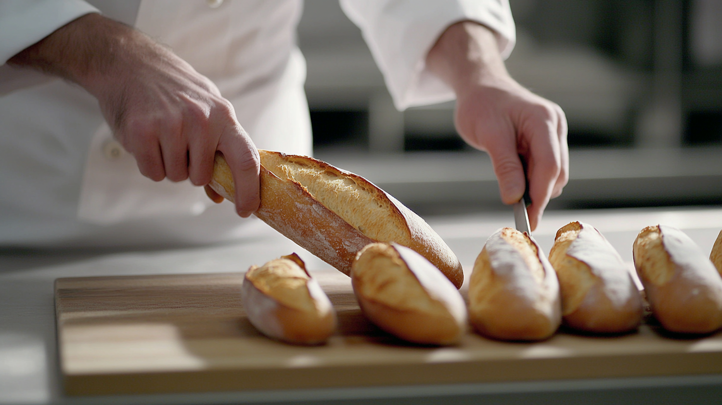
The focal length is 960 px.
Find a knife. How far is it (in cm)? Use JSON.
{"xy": [522, 206], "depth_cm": 98.7}
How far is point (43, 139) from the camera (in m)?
1.10
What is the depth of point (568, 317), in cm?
72.3
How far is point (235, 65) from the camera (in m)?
1.17
